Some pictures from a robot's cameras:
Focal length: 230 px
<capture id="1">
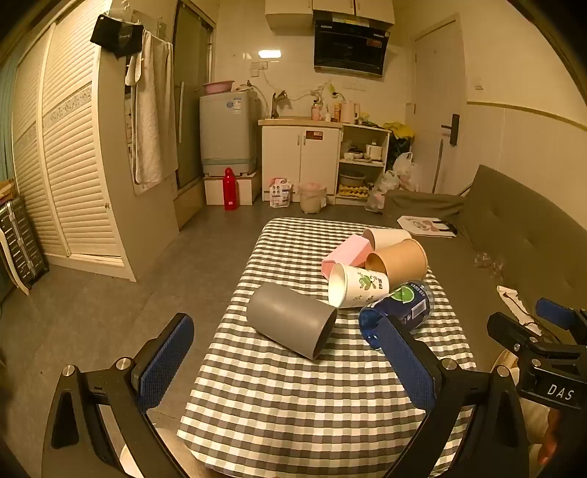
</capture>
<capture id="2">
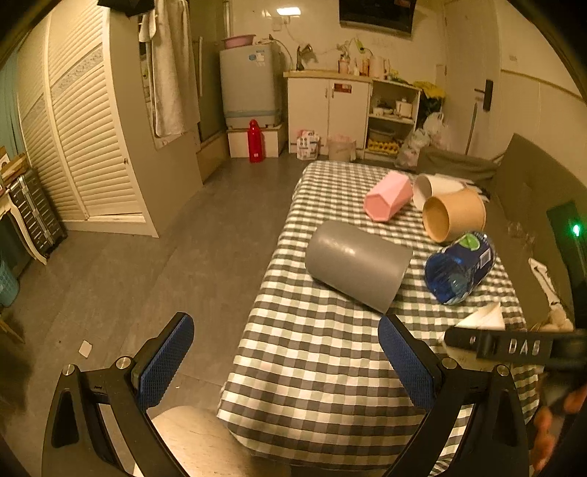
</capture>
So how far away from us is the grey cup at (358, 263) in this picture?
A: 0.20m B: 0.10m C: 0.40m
A
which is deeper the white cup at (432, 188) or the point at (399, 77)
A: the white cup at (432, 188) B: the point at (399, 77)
B
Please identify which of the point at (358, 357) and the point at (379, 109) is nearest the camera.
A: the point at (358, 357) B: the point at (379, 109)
A
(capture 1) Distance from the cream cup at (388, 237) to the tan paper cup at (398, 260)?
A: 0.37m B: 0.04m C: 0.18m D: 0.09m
D
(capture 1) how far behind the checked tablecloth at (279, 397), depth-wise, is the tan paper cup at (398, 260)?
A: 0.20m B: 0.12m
B
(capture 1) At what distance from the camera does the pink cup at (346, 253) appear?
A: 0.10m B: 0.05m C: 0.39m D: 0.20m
C
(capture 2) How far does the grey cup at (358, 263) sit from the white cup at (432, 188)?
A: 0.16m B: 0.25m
B
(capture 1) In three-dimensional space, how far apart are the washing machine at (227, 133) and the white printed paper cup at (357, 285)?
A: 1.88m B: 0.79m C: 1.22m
A
